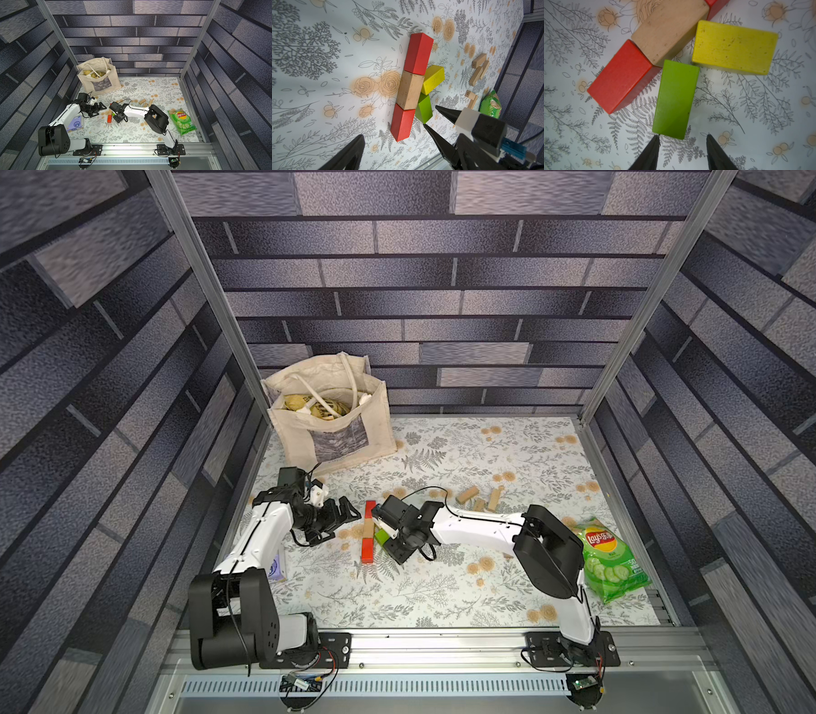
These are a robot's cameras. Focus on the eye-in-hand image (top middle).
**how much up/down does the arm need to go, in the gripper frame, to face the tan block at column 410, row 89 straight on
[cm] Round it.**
Shift 1 cm up to line up.

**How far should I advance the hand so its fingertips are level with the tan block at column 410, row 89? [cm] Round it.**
7 cm or so.

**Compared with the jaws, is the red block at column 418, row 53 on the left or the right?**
Right, no doubt.

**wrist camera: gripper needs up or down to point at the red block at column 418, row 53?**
It's up.

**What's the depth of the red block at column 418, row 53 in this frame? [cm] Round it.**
Somewhere near 15 cm.

